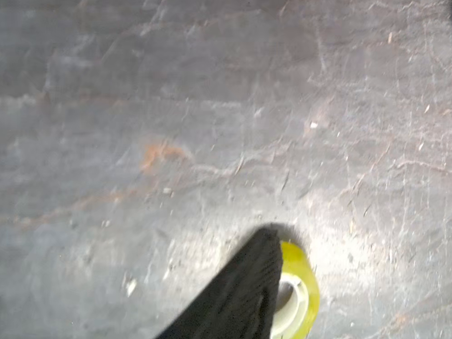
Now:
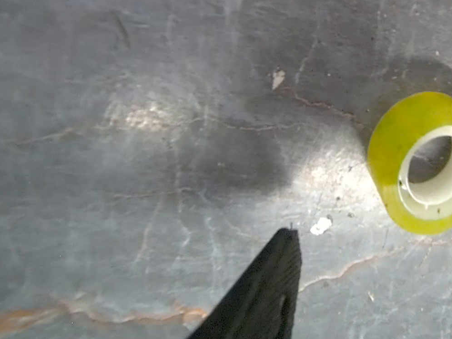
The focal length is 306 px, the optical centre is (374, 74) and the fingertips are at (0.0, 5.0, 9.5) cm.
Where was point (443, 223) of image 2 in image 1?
out of view
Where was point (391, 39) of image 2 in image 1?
[217, 223]
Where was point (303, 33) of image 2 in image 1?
[144, 249]
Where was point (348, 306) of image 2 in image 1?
out of view
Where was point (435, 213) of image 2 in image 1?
out of view
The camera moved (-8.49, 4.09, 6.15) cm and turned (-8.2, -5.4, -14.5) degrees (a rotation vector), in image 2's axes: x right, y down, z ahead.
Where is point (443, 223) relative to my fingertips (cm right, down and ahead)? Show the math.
In image 1: out of view, so can't triangulate
Estimated depth ≈ 11.9 cm
Right of the camera ≈ 2.7 cm
Down from the camera ≈ 5.4 cm
Offset = (right, down, depth) − fingertips = (2.7, 5.4, 11.9) − (0.0, 5.0, 9.5) = (2.7, 0.4, 2.4) cm
Is that point where the fingertips would close? no
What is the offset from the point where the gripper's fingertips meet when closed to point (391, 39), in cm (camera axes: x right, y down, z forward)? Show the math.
In image 1: (217, 223)
Lens distortion: small
Corrected for the turn = (217, 223) rotated by (8.2, 5.4, 14.5) degrees = (234, 131)
Parallax in x = 234 − 391 = -157 px
Pixels from centre = 234 − 374 = -140 px
Depth = (focal length × move right − pixels from centre × move ahead) / parallax = (306 × (-8.49) − (-140) × 6.15) / (-157) = (-2597.94 − (-861)) / (-157) = -1736.94 / (-157) = 11.1 cm
Right of the camera = (x − centre x) × depth / focal length = (391 − 374) × 11.1 / 306 = 0.6 cm
Down from the camera = (y − centre y) × depth / focal length = (39 − 74) × 11.1 / 306 = -1.3 cm
Offset = (right, down, depth) − fingertips = (0.6, -1.3, 11.1) − (0.0, 5.0, 9.5) = (0.6, -6.3, 1.6) cm
Is that point where the fingertips would close? no
